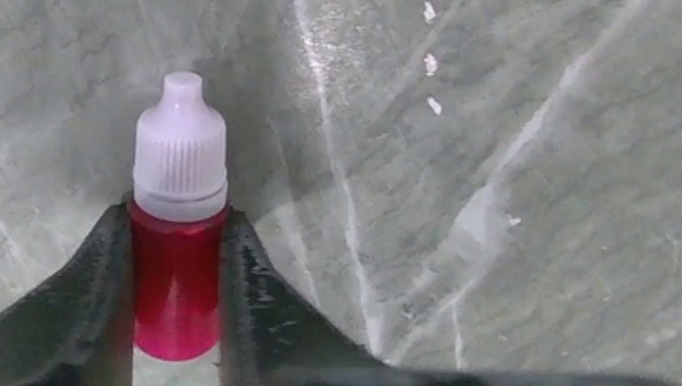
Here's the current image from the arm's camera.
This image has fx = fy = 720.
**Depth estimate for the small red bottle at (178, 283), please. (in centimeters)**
13.3 cm

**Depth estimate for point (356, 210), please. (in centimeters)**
15.6 cm

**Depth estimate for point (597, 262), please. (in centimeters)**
17.4 cm

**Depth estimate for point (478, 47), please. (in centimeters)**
13.9 cm

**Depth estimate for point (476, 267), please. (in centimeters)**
17.0 cm

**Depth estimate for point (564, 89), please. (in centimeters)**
14.7 cm

